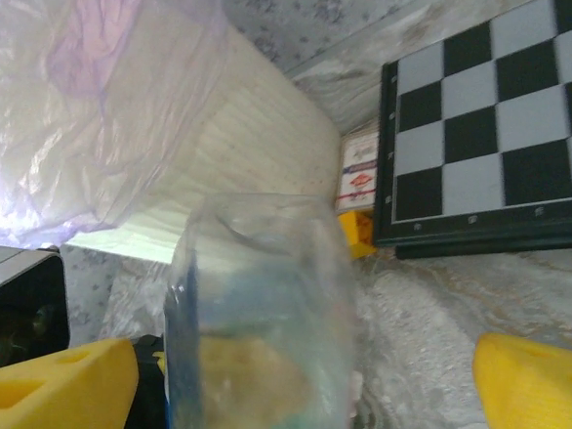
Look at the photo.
In this photo, the way the yellow cube @ x=356, y=225 must go, left or right, to reach the chessboard @ x=496, y=151 is right.
Vertical direction in the photo, the yellow cube @ x=356, y=225 to the chessboard @ x=496, y=151: up.
